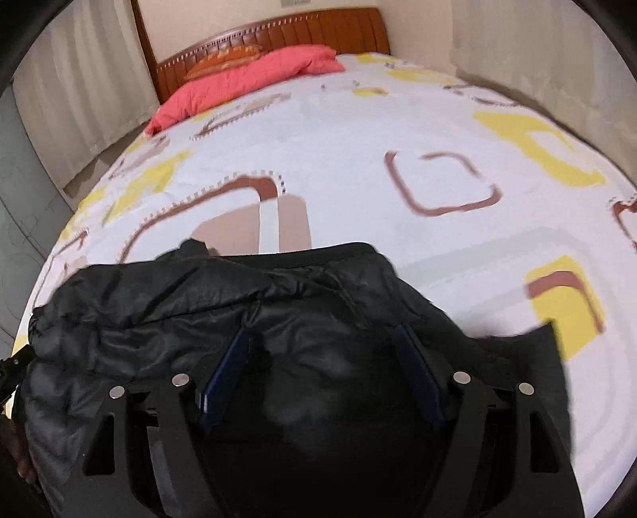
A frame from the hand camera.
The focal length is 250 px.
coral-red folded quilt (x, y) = column 247, row 79
